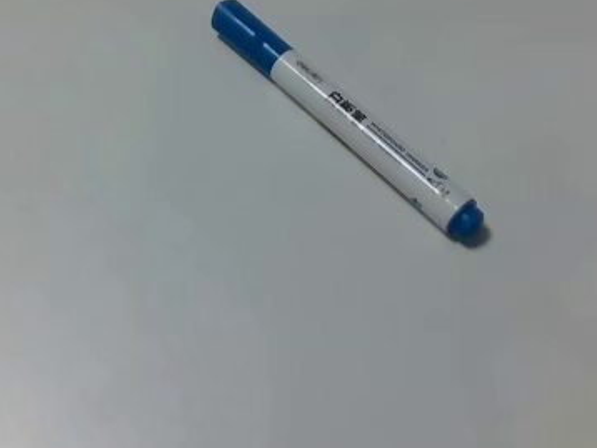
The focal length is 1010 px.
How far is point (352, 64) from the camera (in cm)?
41.5
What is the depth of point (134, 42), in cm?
41.8
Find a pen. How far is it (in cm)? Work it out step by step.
Pixel: (369, 139)
Opposite edges: (219, 7), (477, 232)
Size in the image = √((477 − 219)² + (232 − 7)²) = 342 px
True size ≈ 13.8 cm
Depth = focal length × true size / size in the image = 1010 × 13.8 / 342 = 40.8 cm
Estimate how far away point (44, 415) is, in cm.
33.5
